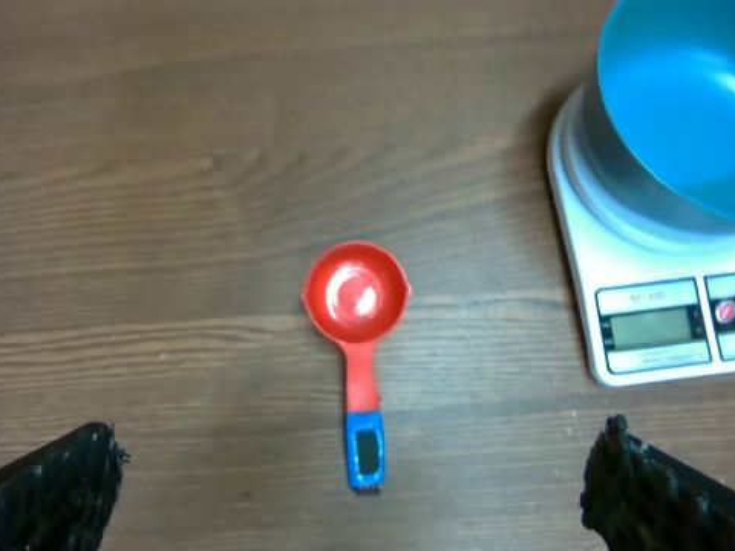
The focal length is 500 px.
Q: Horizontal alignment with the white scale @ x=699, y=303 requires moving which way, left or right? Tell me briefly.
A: Looks like right.
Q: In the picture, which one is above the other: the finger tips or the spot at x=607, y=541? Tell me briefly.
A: The finger tips appear above the spot at x=607, y=541 in the picture.
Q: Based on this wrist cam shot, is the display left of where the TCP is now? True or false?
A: False.
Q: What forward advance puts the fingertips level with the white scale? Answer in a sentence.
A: The white scale is 20.7 cm ahead.
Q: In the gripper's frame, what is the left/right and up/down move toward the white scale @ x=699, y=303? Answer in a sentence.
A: The gripper should go 21.7 cm right and 8.3 cm down.
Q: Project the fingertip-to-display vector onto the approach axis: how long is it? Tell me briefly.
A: Around 19.8 cm to go.
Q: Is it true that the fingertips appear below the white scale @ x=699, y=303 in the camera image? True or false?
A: True.
